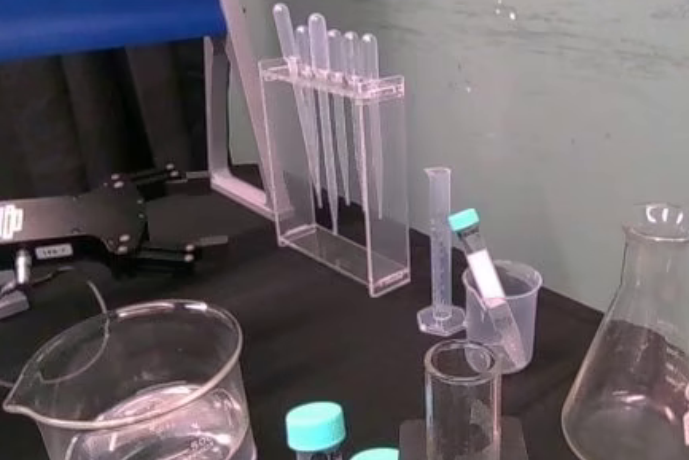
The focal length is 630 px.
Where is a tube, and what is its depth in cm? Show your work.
Pixel: (460, 368)
Opposite edges: (428, 453), (498, 453)
Size in pixels = 498 - 428 = 70 px
Physical size: about 1.6 cm
Depth = focal length * physical size / size in pixels = 630 * 1.6 / 70 = 14.4 cm
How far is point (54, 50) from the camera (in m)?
0.558
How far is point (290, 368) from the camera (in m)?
0.467
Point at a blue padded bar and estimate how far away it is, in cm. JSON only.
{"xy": [11, 16], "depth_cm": 53.0}
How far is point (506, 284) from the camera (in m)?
0.466
